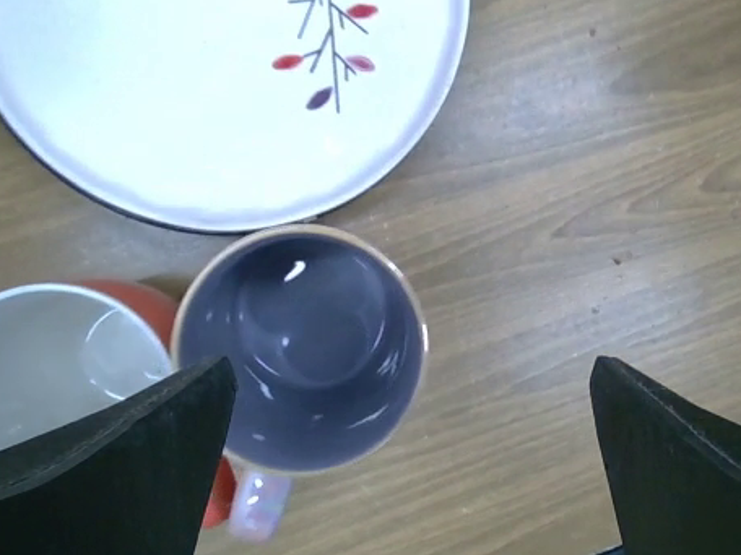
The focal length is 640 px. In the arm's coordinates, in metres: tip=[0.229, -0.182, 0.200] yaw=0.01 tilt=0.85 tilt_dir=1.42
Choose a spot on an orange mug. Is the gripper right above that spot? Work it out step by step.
Orange mug: at (36, 375)
Going straight down, the gripper lands at: (366, 317)
Offset right in the image ≈ -0.139 m
Offset up in the image ≈ -0.019 m
Image right, in the arm's axes = (cos(yaw), sin(yaw)) = (cos(0.01), sin(0.01)) = (1.000, 0.010)
Image up, in the arm's axes = (-sin(yaw), cos(yaw)) = (-0.010, 1.000)
Move = offset right · image right + offset up · image up = -0.139 · (1.000, 0.010) + (-0.019) · (-0.010, 1.000) = (-0.139, -0.020) m
New position = tip + move = (0.229, -0.182) + (-0.139, -0.020) = (0.090, -0.202) m
Distance to move = √((-0.139)² + (-0.020)²) = 0.140 m
Lined up (within 0.02 m)? 0.140 ≥ 0.02, so no
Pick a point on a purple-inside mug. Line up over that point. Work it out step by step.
Purple-inside mug: at (299, 352)
Going straight down, the gripper lands at: (366, 317)
Offset right in the image ≈ -0.034 m
Offset up in the image ≈ -0.018 m
Image right, in the arm's axes = (cos(yaw), sin(yaw)) = (cos(0.01), sin(0.01)) = (1.000, 0.010)
Image up, in the arm's axes = (-sin(yaw), cos(yaw)) = (-0.010, 1.000)
Move = offset right · image right + offset up · image up = -0.034 · (1.000, 0.010) + (-0.018) · (-0.010, 1.000) = (-0.034, -0.018) m
New position = tip + move = (0.229, -0.182) + (-0.034, -0.018) = (0.195, -0.200) m
Distance to move = √((-0.034)² + (-0.018)²) = 0.038 m
Lined up already (within 0.02 m)? 0.038 ≥ 0.02, so no
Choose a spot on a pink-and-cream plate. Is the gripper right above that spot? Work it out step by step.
Pink-and-cream plate: at (207, 44)
Going straight down, the gripper lands at: (366, 317)
Offset right in the image ≈ -0.069 m
Offset up in the image ≈ 0.121 m
Image right, in the arm's axes = (cos(yaw), sin(yaw)) = (cos(0.01), sin(0.01)) = (1.000, 0.010)
Image up, in the arm's axes = (-sin(yaw), cos(yaw)) = (-0.010, 1.000)
Move = offset right · image right + offset up · image up = -0.069 · (1.000, 0.010) + 0.121 · (-0.010, 1.000) = (-0.070, 0.120) m
New position = tip + move = (0.229, -0.182) + (-0.070, 0.120) = (0.159, -0.062) m
Distance to move = √((-0.070)² + 0.120²) = 0.139 m
Lined up (within 0.02 m)? 0.139 ≥ 0.02, so no
